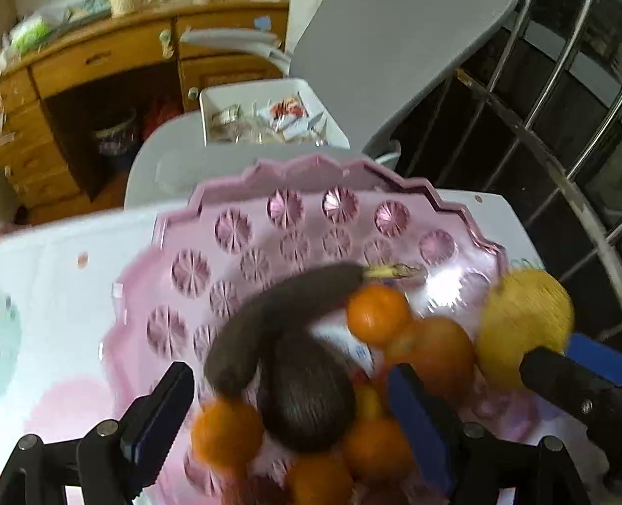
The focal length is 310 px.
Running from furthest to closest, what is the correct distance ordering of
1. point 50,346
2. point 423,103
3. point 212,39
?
point 423,103
point 212,39
point 50,346

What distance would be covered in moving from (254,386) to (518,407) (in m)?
0.17

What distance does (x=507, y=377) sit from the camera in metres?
0.12

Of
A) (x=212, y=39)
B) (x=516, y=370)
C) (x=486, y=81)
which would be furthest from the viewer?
(x=212, y=39)

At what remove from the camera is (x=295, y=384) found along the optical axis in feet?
0.48

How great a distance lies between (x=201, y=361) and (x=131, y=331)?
0.159 feet

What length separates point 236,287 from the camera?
0.681ft

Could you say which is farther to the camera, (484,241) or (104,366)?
(484,241)

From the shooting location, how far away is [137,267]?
0.16m

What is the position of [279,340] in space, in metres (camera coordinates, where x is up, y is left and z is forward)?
(-0.050, 0.018, 0.169)

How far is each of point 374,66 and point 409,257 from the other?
331 millimetres

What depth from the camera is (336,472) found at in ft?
0.38

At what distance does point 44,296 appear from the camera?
0.20 meters

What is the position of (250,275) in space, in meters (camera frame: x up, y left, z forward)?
(-0.016, 0.043, 0.216)

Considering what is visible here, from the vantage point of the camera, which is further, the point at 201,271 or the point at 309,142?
the point at 309,142

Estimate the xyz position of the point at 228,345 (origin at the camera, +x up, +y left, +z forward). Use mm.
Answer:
(-49, 44, 153)

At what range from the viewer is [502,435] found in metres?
0.14

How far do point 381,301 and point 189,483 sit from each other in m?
0.16

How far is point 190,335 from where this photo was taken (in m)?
0.17

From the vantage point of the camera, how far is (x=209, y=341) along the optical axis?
182 mm

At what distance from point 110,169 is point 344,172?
4.353ft

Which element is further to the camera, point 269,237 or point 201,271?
point 269,237

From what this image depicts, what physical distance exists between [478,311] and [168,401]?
0.21 m
